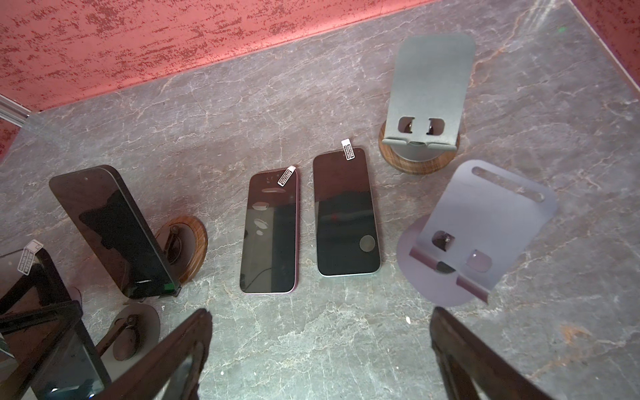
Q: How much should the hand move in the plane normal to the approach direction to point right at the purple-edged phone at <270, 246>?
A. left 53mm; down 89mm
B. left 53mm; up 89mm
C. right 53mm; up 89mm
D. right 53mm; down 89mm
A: A
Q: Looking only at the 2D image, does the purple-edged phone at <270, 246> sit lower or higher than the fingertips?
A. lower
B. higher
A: B
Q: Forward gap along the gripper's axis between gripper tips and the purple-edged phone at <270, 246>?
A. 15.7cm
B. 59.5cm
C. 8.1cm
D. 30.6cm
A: A
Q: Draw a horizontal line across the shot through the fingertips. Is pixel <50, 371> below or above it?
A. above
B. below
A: B
